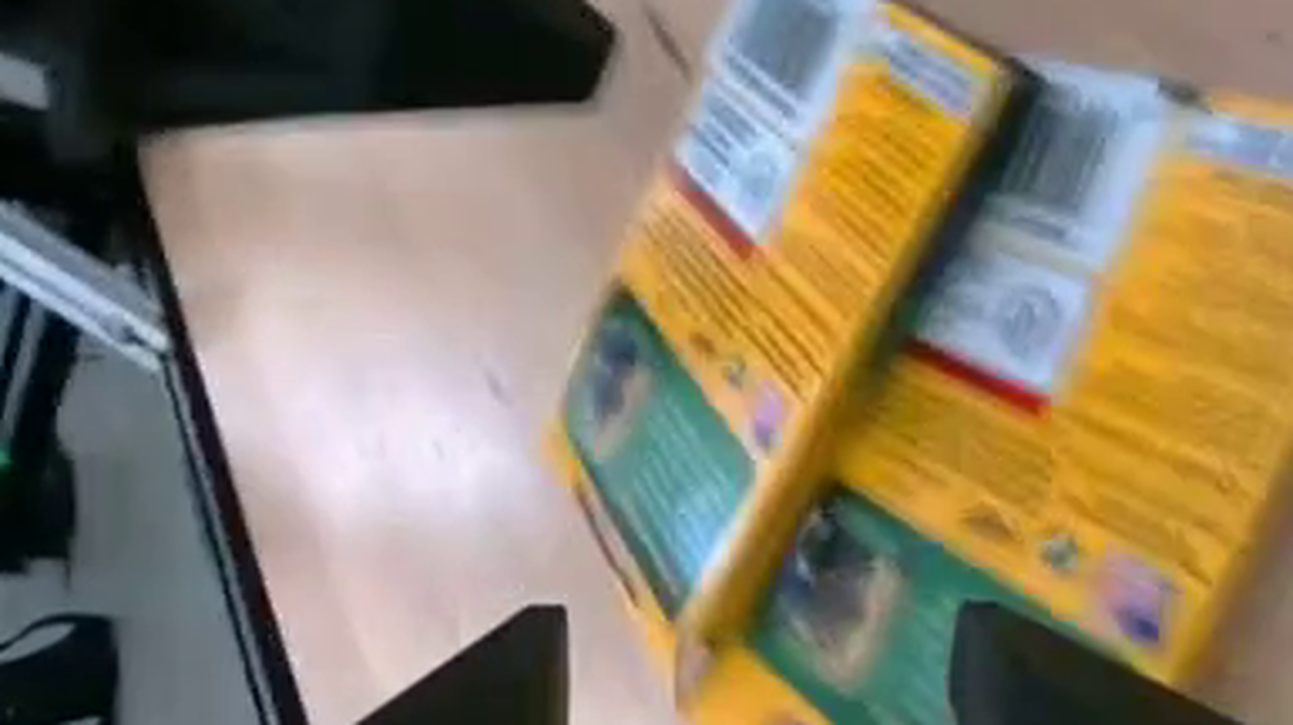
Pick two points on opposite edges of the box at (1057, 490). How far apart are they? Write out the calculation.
Physical size ≈ 5.6 cm
Opposite edges: (875, 391), (1238, 589)
Size in the image = √((1238 - 875)² + (589 - 391)²) = 413 px
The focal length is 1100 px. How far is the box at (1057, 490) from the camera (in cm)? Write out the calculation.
Distance = focal length · physical size / size in the image = 1100 · 5.6 / 413 = 14.9 cm
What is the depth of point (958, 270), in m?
0.152
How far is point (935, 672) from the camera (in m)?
0.152
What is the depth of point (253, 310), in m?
0.382
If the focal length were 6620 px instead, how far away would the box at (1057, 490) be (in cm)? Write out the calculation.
Distance = focal length · physical size / size in the image = 6620 · 5.6 / 413 = 89.8 cm
